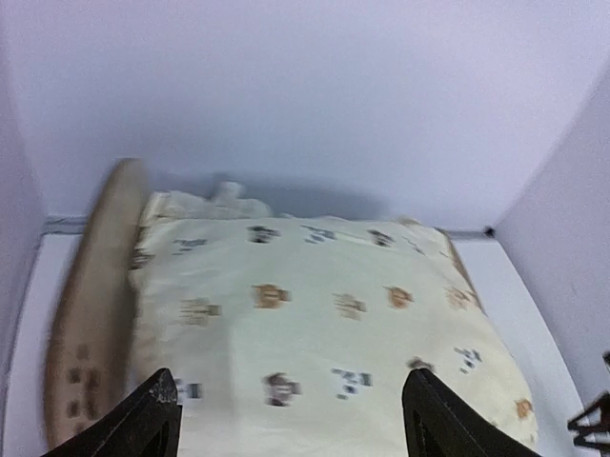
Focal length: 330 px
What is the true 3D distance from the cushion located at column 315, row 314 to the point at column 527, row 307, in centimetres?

68 cm or so.

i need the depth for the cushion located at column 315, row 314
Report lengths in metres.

Roughly 0.30 m.

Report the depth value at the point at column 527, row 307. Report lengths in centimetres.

66 cm from the camera.

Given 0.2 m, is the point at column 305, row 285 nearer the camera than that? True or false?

False

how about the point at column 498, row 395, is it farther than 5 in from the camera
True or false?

True

